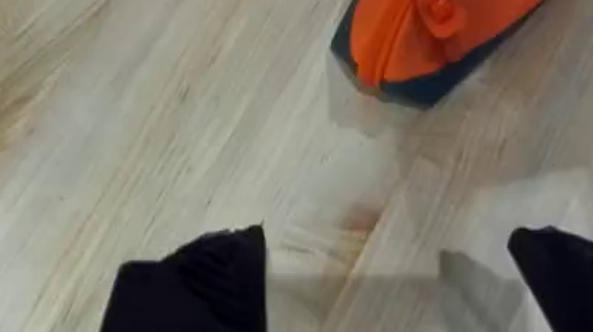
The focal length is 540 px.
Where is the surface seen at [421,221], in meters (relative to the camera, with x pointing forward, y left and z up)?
(0.320, -0.074, -0.033)

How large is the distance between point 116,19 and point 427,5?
20.9 cm

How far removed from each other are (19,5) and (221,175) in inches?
7.50

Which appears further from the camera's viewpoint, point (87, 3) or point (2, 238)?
point (87, 3)

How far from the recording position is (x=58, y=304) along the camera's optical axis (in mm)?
310

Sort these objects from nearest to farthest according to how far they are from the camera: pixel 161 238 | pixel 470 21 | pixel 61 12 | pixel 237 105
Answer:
pixel 470 21
pixel 161 238
pixel 237 105
pixel 61 12

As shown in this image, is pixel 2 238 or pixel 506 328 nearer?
pixel 506 328

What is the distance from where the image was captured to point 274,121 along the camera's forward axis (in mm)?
340

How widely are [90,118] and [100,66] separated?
0.04m

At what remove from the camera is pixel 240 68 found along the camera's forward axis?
352 millimetres

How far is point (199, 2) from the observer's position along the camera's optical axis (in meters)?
0.37

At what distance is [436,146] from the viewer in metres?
0.33

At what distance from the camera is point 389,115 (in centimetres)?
34.0

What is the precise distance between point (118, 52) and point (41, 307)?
17.1 centimetres

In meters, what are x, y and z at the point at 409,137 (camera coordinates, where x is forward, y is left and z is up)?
(0.335, -0.069, 0.017)

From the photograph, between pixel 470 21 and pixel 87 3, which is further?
pixel 87 3

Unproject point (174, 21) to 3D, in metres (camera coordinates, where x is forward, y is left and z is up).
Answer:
(0.362, 0.082, 0.097)

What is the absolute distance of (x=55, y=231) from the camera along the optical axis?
323 mm

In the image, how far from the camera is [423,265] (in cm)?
31.2

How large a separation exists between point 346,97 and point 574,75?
14.0cm

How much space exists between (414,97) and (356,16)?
6.0 cm

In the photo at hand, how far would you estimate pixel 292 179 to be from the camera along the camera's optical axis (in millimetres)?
329

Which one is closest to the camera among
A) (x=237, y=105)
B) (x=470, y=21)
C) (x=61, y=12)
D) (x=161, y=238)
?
(x=470, y=21)
